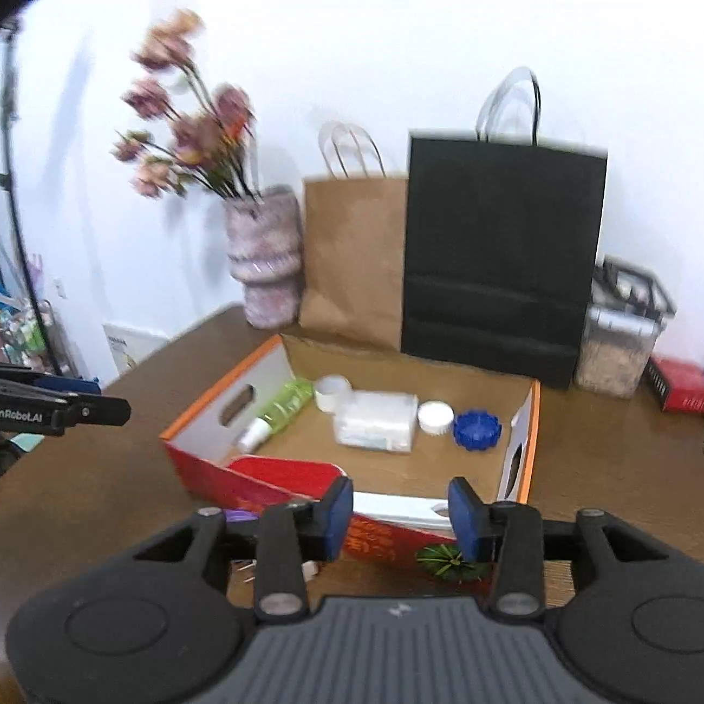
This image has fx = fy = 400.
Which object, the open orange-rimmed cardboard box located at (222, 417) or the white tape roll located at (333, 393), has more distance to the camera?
the white tape roll

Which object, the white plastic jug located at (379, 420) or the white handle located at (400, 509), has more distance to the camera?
the white plastic jug

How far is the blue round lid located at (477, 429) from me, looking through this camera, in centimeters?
43.5 cm

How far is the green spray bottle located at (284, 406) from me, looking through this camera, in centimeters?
46.1 cm

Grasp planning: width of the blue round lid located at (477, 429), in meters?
0.056 m

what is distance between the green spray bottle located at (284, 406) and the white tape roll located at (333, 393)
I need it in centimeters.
6.2 cm

